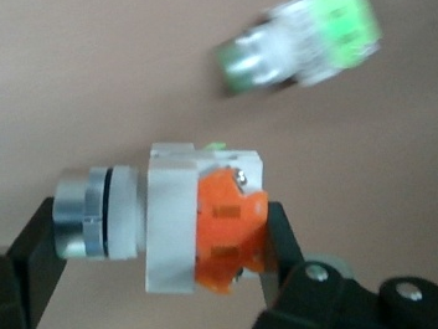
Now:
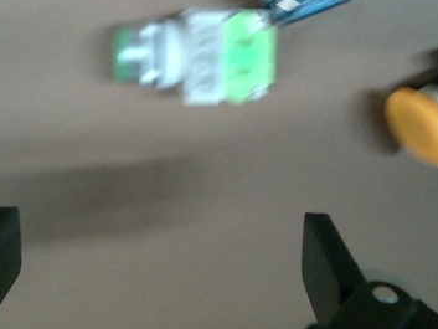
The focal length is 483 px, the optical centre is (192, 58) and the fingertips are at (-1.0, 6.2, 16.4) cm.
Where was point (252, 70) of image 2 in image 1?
[356, 33]
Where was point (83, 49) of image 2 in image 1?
[199, 78]
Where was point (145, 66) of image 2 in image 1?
[259, 71]
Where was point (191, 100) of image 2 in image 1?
[312, 80]
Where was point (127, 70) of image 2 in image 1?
[243, 80]
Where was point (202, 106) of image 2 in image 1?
[324, 80]
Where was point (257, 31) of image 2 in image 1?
out of view
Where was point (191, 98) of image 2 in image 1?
[311, 79]
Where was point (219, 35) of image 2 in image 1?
[312, 17]
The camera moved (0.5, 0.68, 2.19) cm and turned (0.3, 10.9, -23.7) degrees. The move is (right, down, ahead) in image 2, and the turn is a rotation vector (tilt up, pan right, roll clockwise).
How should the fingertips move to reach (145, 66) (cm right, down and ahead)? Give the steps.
Same point in image 1: (259, 71)
Lens distortion: small
Corrected for the turn = (259, 71) rotated by (-0.3, -10.9, 23.7) degrees = (158, 80)
Shift in y = 80 − 66 = 14 px
Pixels from centre = 80 − 58 = 22 px
Depth = (focal length × move down − pixels from centre × move ahead) / shift = (483 × 0.68 − 22 × 2.19) / 14 = (328.44 − 48.18) / 14 = 280.26 / 14 = 20.0 cm
Right of the camera = (x − centre x) × depth / focal length = (145 − 192) × 20.0 / 483 = -1.9 cm
Down from the camera = (y − centre y) × depth / focal length = (66 − 58) × 20.0 / 483 = 0.3 cm
Offset = (right, down, depth) − fingertips = (-1.9, 0.3, 20.0) − (-1.0, 6.2, 16.4) = (-0.9, -5.9, 3.6) cm
Between the fingers? no
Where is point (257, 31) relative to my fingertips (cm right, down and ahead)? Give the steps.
Same point in image 1: out of view, so can't triangulate
Depth by eye ≈ 19.3 cm
Right of the camera = (x − centre x) × depth / focal length = (257 − 192) × 19.3 / 483 = 2.6 cm
Down from the camera = (y − centre y) × depth / focal length = (31 − 58) × 19.3 / 483 = -1.1 cm
Offset = (right, down, depth) − fingertips = (2.6, -1.1, 19.3) − (-1.0, 6.2, 16.4) = (3.6, -7.3, 2.9) cm
Between the fingers? no
